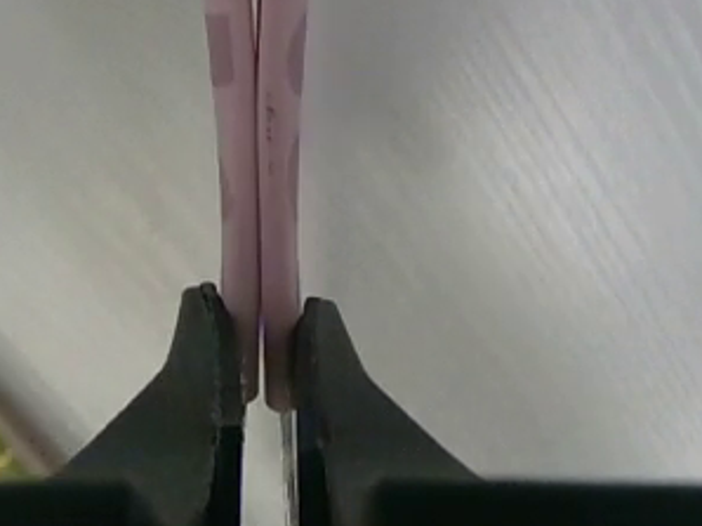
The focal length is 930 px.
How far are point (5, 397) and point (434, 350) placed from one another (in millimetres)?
95

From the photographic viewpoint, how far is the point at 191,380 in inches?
4.13

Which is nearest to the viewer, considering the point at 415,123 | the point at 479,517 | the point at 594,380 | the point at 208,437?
the point at 479,517

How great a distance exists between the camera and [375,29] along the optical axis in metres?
0.162

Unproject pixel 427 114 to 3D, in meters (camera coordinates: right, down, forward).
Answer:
(0.014, -0.028, 0.170)

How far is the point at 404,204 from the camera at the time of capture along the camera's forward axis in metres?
0.179

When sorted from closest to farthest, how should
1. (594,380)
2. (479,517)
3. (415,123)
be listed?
(479,517) → (415,123) → (594,380)

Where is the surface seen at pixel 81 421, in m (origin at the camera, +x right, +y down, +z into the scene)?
(-0.060, 0.035, 0.205)

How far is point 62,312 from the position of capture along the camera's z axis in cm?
19.1

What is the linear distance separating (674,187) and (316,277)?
0.231 feet

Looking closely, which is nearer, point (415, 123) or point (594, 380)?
point (415, 123)

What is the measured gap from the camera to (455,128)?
172 millimetres

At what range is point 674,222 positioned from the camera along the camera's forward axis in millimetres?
180

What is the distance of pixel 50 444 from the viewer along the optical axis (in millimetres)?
208

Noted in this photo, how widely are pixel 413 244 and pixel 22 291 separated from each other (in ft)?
0.267

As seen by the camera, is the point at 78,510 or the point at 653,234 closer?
the point at 78,510

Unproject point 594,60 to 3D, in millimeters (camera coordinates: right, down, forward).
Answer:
(43, -36, 165)

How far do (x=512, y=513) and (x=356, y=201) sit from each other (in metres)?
0.145

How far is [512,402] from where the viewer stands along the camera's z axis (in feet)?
0.660

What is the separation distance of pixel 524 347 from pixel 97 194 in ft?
0.302

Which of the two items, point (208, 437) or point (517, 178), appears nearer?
point (208, 437)

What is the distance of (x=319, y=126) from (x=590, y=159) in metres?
0.051

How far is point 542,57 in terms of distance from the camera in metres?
0.165
